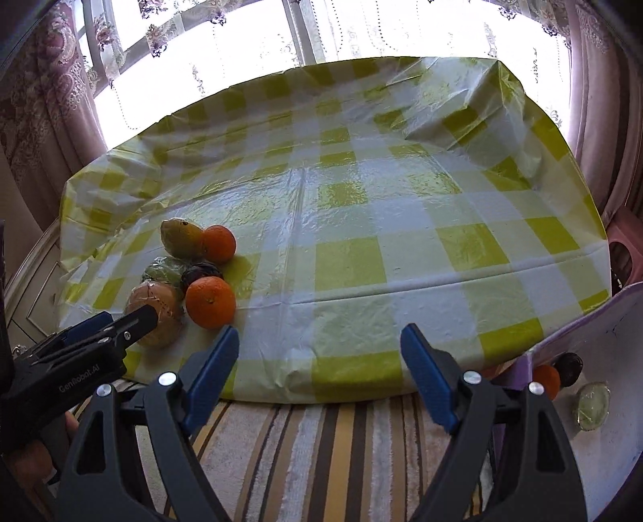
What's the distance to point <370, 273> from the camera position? approximately 19.6 centimeters
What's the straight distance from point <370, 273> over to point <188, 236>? approximately 18.0 centimeters
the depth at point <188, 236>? approximately 22.6 centimeters
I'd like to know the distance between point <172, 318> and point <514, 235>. approximately 32.5 centimeters
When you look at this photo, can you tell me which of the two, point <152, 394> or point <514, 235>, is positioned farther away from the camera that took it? point <514, 235>
